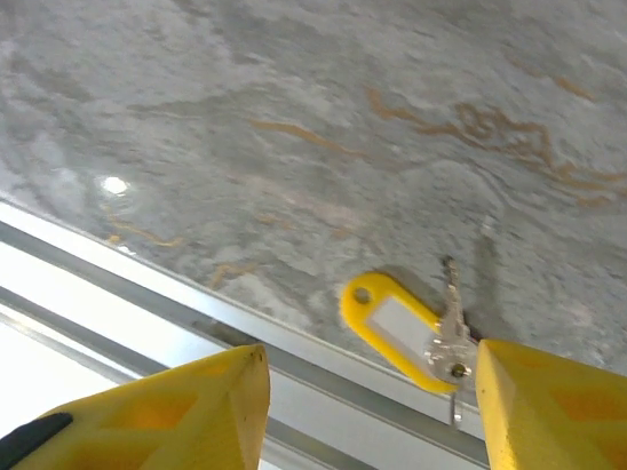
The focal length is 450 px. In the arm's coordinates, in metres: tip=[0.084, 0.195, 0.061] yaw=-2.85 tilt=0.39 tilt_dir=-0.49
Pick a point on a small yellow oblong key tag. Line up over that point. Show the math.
Small yellow oblong key tag: at (395, 327)
Going straight down, the gripper lands at: (415, 283)
Gap right in the image ≈ -0.007 m
Gap up in the image ≈ -0.016 m
Image right, in the arm's axes = (cos(yaw), sin(yaw)) = (cos(-2.85), sin(-2.85)) = (-0.958, -0.287)
Image up, in the arm's axes = (-sin(yaw), cos(yaw)) = (0.287, -0.958)
Move = gap right * image right + gap up * image up = -0.007 * (-0.958, -0.287) + (-0.016) * (0.287, -0.958) = (0.002, 0.017) m
Goal = tip + move = (0.084, 0.195) + (0.002, 0.017) = (0.086, 0.212) m
Distance to move = sqrt(0.002^2 + 0.017^2) = 0.017 m
Lined up before moving (within 0.02 m)? 0.017 < 0.02, so yes
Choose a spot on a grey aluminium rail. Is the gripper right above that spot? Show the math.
Grey aluminium rail: at (139, 288)
Going straight down, the gripper lands at: (415, 283)
Gap right in the image ≈ -0.107 m
Gap up in the image ≈ -0.011 m
Image right, in the arm's axes = (cos(yaw), sin(yaw)) = (cos(-2.85), sin(-2.85)) = (-0.958, -0.287)
Image up, in the arm's axes = (-sin(yaw), cos(yaw)) = (0.287, -0.958)
Move = gap right * image right + gap up * image up = -0.107 * (-0.958, -0.287) + (-0.011) * (0.287, -0.958) = (0.099, 0.041) m
Goal = tip + move = (0.084, 0.195) + (0.099, 0.041) = (0.183, 0.236) m
Distance to move = sqrt(0.099^2 + 0.041^2) = 0.107 m
Lined up (within 0.02 m)? 0.107 >= 0.02, so no
